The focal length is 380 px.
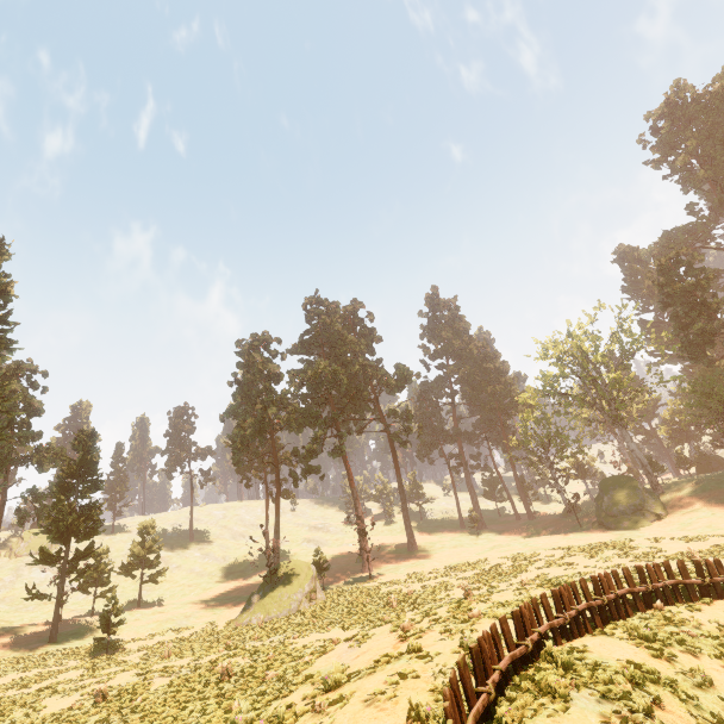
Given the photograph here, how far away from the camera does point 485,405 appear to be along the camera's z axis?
200ft

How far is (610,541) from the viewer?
3160 cm

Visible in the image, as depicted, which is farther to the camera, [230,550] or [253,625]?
[230,550]

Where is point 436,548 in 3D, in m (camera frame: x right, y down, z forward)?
(9.42, 23.70, 48.53)

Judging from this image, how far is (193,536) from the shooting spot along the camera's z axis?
65.8m

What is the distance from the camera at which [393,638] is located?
12.7 meters

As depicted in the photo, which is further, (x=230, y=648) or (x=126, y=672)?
(x=230, y=648)

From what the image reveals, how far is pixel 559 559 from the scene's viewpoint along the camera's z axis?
28265mm

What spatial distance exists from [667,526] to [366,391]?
32663mm

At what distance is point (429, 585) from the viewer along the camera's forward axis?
2810cm

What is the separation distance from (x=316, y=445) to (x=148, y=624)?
20.5 metres

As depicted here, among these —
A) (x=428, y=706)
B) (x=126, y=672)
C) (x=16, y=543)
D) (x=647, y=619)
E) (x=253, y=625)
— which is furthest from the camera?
(x=16, y=543)

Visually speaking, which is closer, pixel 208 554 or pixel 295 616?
pixel 295 616

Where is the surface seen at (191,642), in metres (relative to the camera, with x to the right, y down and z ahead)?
(-11.71, 19.23, 26.12)

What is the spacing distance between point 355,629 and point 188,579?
41.3 metres

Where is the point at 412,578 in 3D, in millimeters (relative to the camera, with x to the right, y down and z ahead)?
(4197, 18008, 31809)

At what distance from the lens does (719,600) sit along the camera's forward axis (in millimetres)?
13249

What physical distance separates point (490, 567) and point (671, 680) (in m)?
23.8

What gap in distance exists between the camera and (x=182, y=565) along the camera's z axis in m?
56.6

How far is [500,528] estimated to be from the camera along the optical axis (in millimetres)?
58209

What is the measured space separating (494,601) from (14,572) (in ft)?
209

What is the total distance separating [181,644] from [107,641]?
18.6ft

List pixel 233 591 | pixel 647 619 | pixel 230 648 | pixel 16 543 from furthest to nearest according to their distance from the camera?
pixel 16 543, pixel 233 591, pixel 230 648, pixel 647 619
